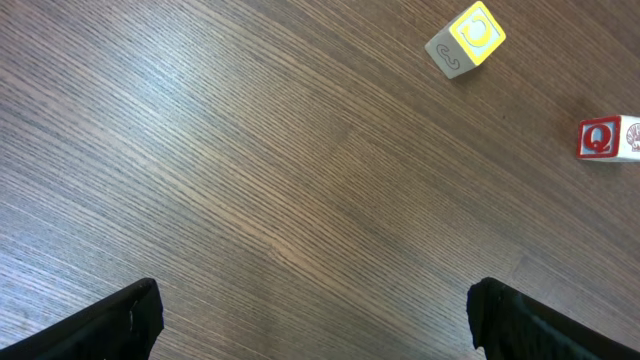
what depth is the spot at pixel x=100, y=239 at
(Unit: mm) 191 millimetres.
Depth estimate for the spot at pixel x=164, y=302, please. (Unit: mm) 198 millimetres.
For the log: distance between the spot at pixel x=1, y=146 and the spot at pixel x=596, y=173? (Unit: mm) 405 millimetres.
For the log: distance between the spot at pixel x=507, y=341 and the spot at pixel x=100, y=239? (Unit: mm) 209 millimetres.
How far would I have to move to get from the spot at pixel x=419, y=15 to the spot at pixel x=164, y=302 in a straight line? (Unit: mm) 253 millimetres.
